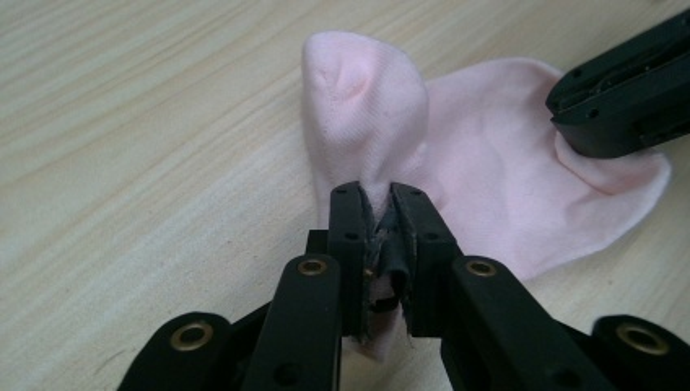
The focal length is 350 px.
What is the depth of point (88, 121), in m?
0.131
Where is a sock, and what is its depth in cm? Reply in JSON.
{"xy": [489, 163], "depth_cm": 11.1}
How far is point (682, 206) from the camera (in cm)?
12.3
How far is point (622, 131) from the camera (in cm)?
9.1
